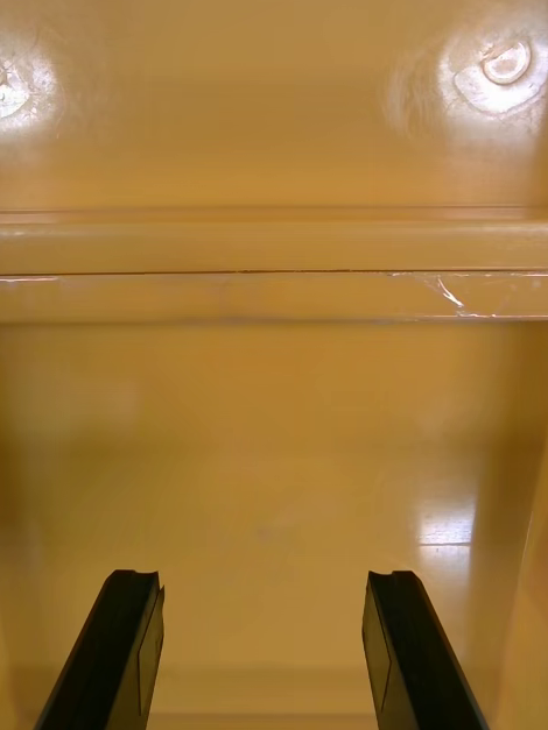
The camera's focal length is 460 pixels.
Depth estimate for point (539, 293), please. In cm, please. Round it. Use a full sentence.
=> From where the picture was taken, point (539, 293) is about 14 centimeters away.
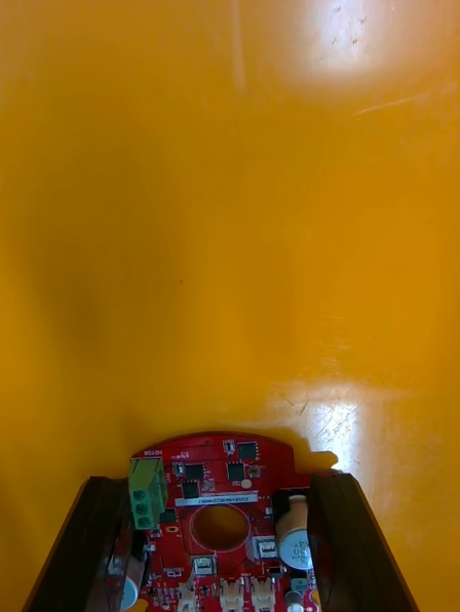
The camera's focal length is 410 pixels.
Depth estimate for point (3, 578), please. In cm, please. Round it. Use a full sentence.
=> From where the picture was taken, point (3, 578) is about 16 centimeters away.
